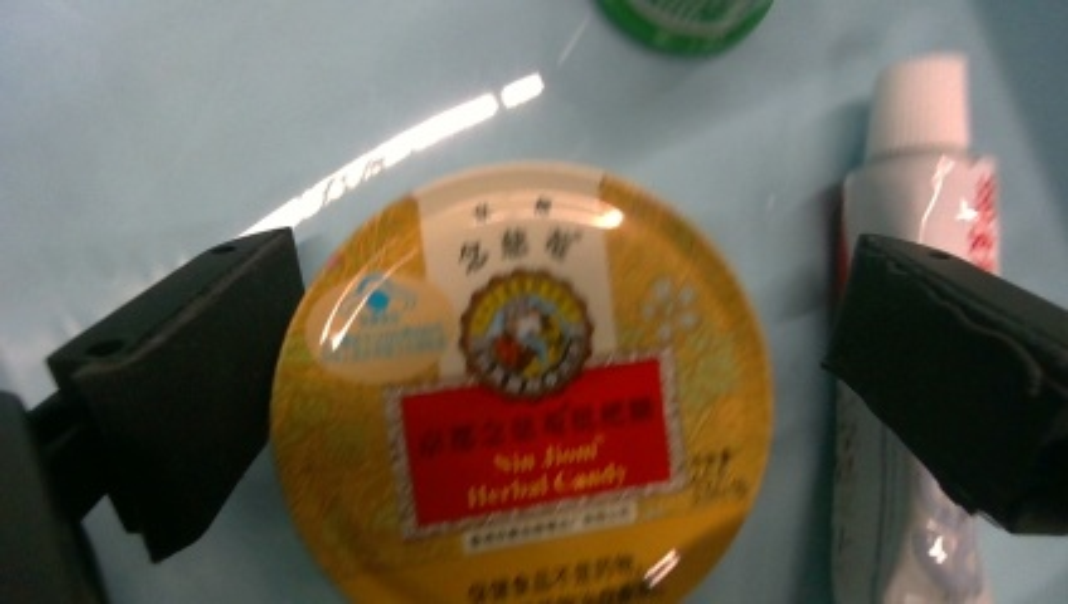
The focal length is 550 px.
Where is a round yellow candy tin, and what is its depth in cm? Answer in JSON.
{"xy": [520, 406], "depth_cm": 7.1}
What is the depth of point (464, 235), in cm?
7.0
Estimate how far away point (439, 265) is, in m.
0.070
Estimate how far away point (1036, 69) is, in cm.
10.6
